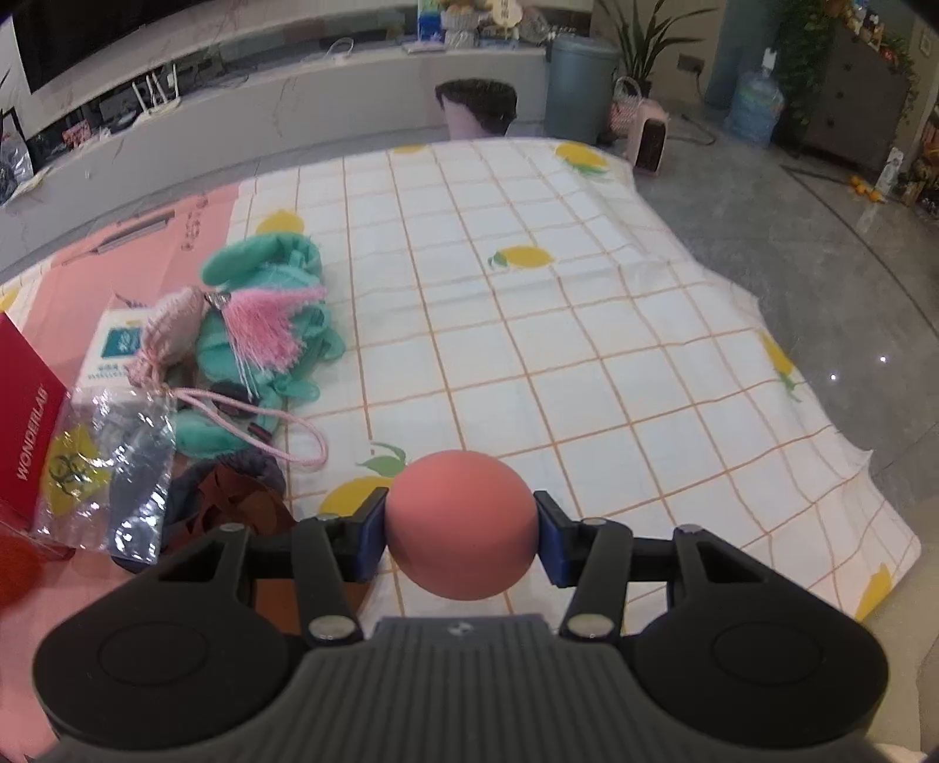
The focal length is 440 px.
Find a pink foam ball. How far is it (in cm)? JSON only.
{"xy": [461, 522], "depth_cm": 11.6}
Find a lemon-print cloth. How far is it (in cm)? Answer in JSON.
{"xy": [558, 328], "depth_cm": 29.1}
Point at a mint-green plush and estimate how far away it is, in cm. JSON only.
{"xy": [217, 343], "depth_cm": 24.8}
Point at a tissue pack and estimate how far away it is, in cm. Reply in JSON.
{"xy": [111, 347], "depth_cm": 23.8}
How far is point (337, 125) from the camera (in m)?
1.331
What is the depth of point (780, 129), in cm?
164.8
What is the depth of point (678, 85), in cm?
163.5
